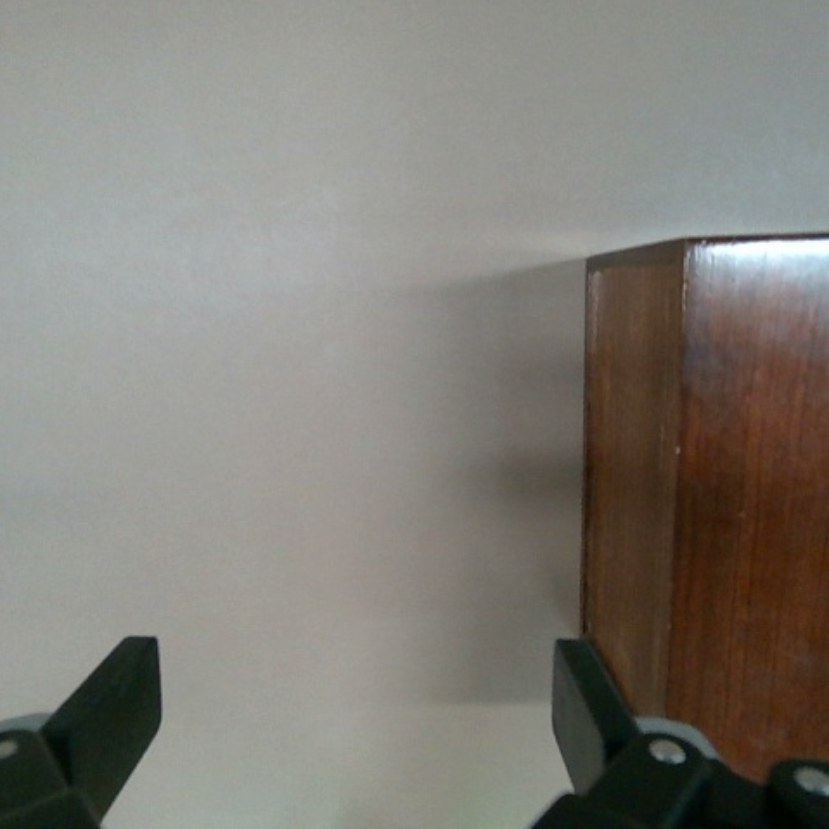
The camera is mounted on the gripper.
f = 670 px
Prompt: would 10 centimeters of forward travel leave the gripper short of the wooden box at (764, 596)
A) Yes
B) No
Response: A)

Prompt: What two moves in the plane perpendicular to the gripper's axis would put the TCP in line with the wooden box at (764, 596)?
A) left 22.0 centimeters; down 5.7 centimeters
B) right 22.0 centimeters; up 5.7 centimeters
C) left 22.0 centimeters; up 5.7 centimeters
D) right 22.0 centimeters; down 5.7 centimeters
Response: D)

